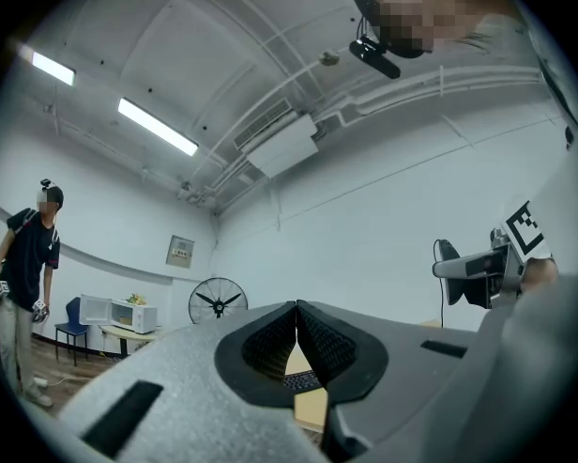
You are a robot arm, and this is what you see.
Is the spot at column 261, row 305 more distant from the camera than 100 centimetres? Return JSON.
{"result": true}
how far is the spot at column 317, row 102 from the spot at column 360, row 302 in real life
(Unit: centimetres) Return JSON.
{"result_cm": 223.9}
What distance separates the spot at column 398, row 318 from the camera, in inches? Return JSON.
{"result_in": 33.0}
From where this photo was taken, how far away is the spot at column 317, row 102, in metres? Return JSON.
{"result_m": 1.379}
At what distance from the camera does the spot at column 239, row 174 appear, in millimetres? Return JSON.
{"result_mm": 2223}
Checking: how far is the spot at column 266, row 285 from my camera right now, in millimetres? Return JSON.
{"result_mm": 1701}
